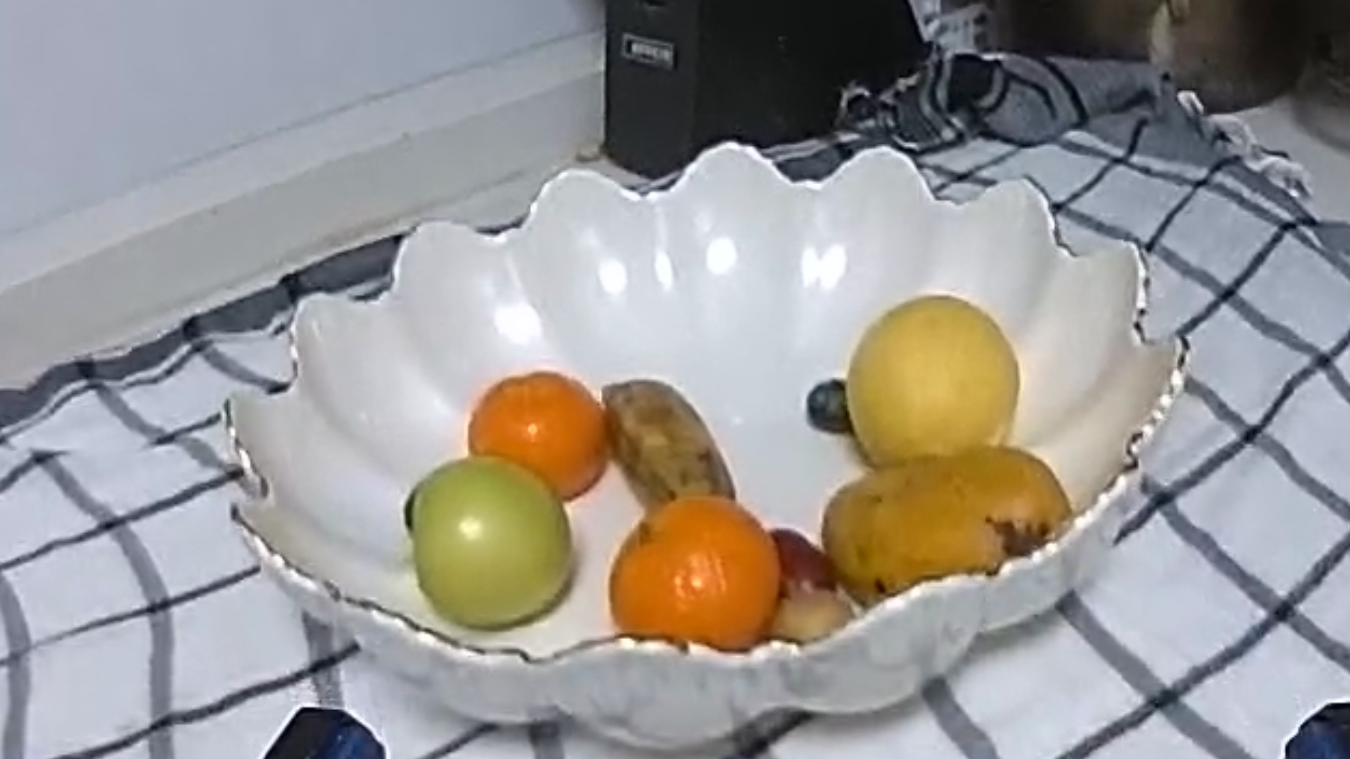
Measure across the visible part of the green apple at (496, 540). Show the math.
Physical size ≈ 4.6 cm
Edge pixels: (413, 569), (566, 517)
Size in the image = √((566 − 413)² + (569 − 517)²) = 162 px
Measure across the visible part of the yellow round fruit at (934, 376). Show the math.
Physical size ≈ 5.4 cm
Edge pixels: (845, 393), (1017, 361)
Size in the image = √((1017 − 845)² + (393 − 361)²) = 175 px
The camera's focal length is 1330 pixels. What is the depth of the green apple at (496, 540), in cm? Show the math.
Distance from the camera = focal length × physical size ÷ size in the image = 1330 × 4.6 ÷ 162 = 37.8 cm
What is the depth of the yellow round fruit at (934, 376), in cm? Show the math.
Distance from the camera = focal length × physical size ÷ size in the image = 1330 × 5.4 ÷ 175 = 41.0 cm
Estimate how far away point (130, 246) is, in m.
0.572
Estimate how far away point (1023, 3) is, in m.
0.724
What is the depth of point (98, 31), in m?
0.541
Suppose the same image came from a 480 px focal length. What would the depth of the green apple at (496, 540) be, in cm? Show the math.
Distance from the camera = focal length × physical size ÷ size in the image = 480 × 4.6 ÷ 162 = 13.6 cm
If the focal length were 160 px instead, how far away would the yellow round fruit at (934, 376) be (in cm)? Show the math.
Distance from the camera = focal length × physical size ÷ size in the image = 160 × 5.4 ÷ 175 = 4.9 cm
